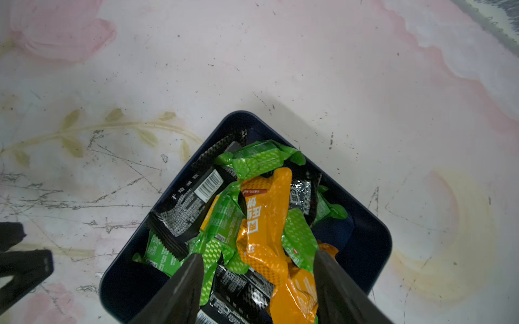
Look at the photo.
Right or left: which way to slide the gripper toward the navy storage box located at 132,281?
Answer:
left
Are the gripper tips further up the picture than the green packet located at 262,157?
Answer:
no
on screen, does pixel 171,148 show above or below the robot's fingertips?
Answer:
above
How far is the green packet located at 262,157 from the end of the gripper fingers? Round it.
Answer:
8 cm
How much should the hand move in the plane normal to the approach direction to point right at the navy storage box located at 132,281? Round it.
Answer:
12 cm left; 8 cm down
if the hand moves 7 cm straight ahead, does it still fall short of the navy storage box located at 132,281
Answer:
no
